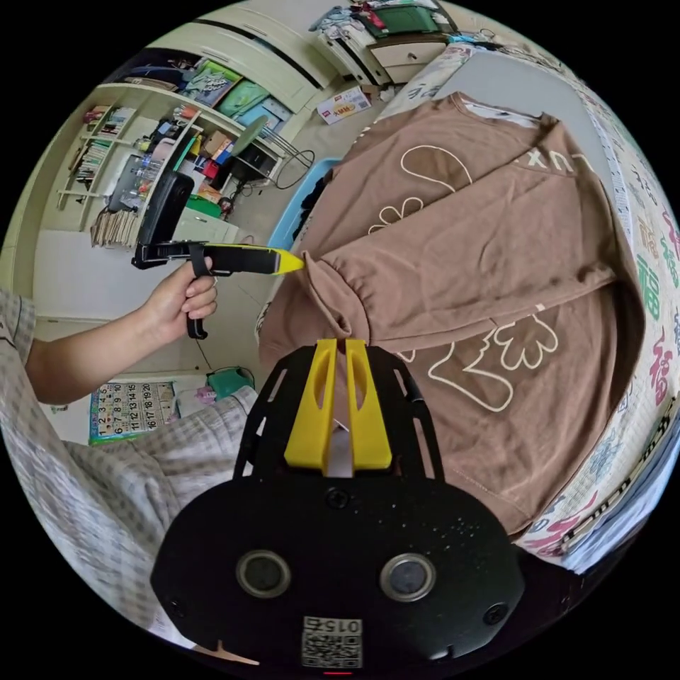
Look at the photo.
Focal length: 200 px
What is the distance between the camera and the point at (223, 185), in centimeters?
150.5 centimeters
